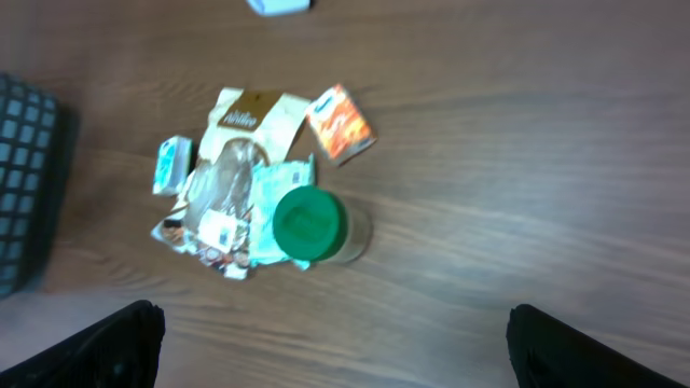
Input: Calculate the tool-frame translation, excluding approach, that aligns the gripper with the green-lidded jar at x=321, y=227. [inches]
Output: 0.7 in left and 3.1 in down
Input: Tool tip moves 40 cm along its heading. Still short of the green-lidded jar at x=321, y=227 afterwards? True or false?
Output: False
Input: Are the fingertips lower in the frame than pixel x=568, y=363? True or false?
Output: False
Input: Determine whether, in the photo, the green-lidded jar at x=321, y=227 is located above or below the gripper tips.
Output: Above
